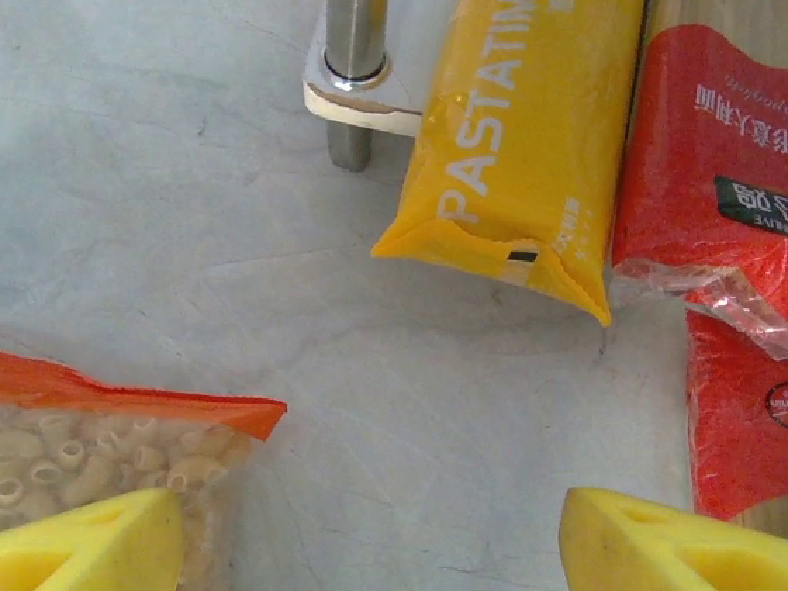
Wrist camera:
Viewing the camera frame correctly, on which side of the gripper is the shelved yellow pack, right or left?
right
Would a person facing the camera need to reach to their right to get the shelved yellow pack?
no
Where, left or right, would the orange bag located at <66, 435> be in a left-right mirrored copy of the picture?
right
